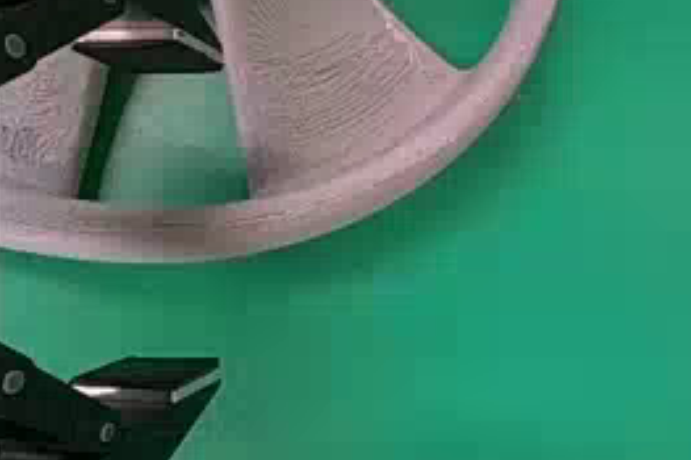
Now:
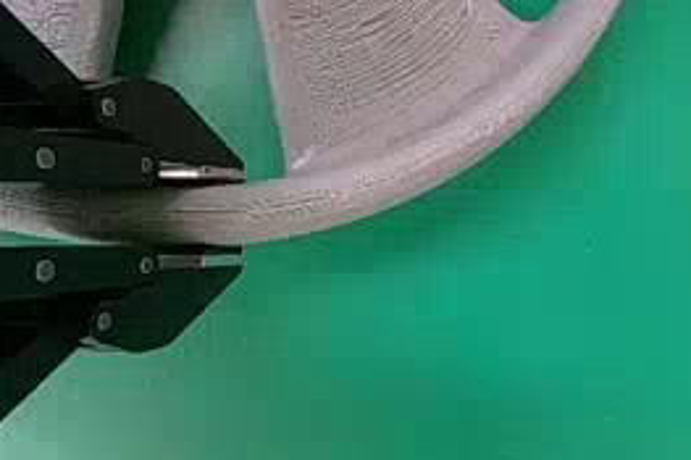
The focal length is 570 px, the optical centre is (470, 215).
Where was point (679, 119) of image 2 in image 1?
[620, 137]
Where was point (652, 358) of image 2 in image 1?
[631, 362]
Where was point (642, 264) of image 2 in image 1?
[607, 273]
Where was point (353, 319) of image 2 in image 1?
[341, 358]
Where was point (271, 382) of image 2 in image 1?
[269, 429]
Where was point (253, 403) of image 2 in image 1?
[253, 452]
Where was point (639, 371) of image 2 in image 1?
[621, 376]
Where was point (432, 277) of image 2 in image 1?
[411, 309]
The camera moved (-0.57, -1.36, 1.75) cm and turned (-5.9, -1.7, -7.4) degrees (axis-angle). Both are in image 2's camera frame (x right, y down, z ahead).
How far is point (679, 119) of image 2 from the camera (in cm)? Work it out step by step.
Match in image 1: (620, 137)
Lens distortion: small
Without the rotation = (620, 137) rotated by (5.9, 1.7, 7.4) degrees = (654, 97)
Disparity in x = 654 − 679 = -25 px
Pixels from centre = 654 − 470 = 184 px
Depth = (focal length × move right − pixels from centre × move ahead) ÷ disparity = (570 × (-0.57) − 184 × 1.75) ÷ (-25) = (-324.9 − 322) ÷ (-25) = -646.9 ÷ (-25) = 25.9 cm
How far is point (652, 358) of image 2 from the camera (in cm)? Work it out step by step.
Match in image 1: (631, 362)
Lens distortion: small
Without the rotation = (631, 362) rotated by (5.9, 1.7, 7.4) degrees = (629, 322)
Disparity in y = 322 − 358 = -36 px
Pixels from centre = 322 − 215 = 107 px
Depth = (focal length × move down − pixels from centre × move ahead) ÷ disparity = (570 × (-1.36) − 107 × 1.75) ÷ (-36) = (-775.2 − 187.25) ÷ (-36) = -962.45 ÷ (-36) = 26.7 cm
